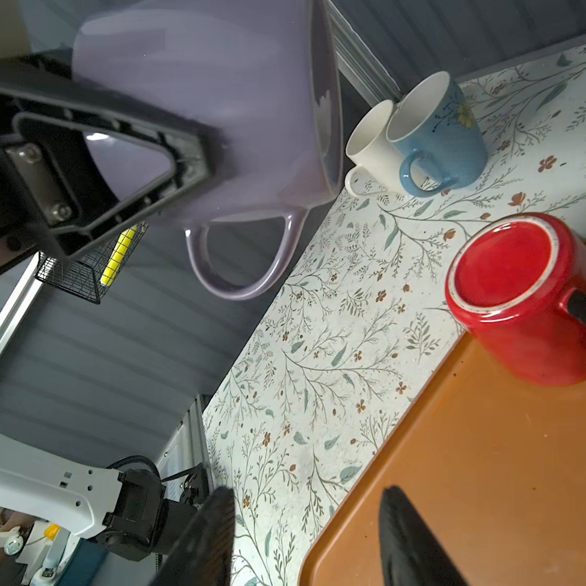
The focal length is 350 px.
Prompt: Sweeping a ruler's edge top-to-bottom across the picture, which object does it meet first, the lavender mug at pixel [249, 107] or the red mug at pixel [523, 302]?
Response: The lavender mug

Prompt: Reading the picture as a north-up map, is the lavender mug at pixel [249, 107] further north than the red mug at pixel [523, 302]?
Response: Yes

Prompt: If you removed whichever of the red mug at pixel [523, 302] or the white mug at pixel [372, 145] is further right in the image, which would remain?
Response: The white mug

Prompt: If you counted objects on each side of the photo's vertical midline, which side's count, right or left, would leave out the blue mug at pixel [442, 135]?
Response: Left

Prompt: With focus locked on the red mug at pixel [523, 302], does the white mug at pixel [372, 145] sit in front of the focus or behind the focus?
Response: Behind the focus

Prompt: If I tell someone to run a cable straight from the camera to one object, which needs more cable, the white mug at pixel [372, 145] or the lavender mug at pixel [249, 107]?
Response: The white mug

